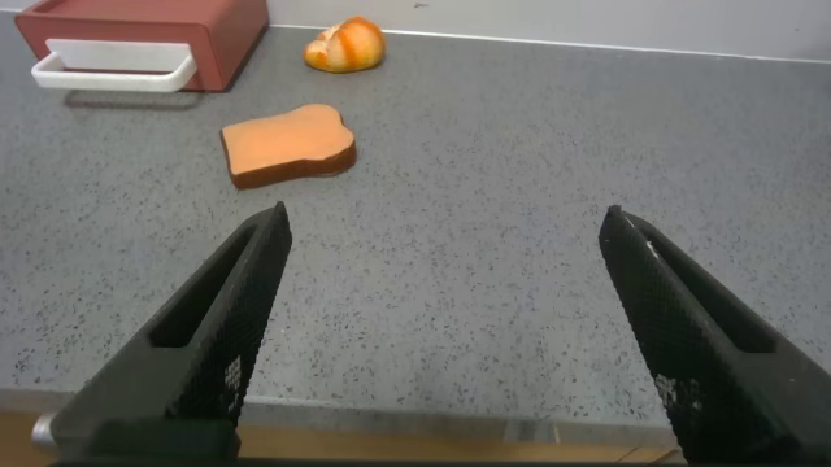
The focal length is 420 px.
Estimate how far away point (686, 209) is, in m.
0.39
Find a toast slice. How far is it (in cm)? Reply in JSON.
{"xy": [287, 144], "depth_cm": 39.3}
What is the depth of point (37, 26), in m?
0.44
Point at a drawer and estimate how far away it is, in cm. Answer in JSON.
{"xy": [143, 26], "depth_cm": 43.5}
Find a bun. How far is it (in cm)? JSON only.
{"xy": [346, 47], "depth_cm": 52.0}
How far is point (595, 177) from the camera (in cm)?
41.6
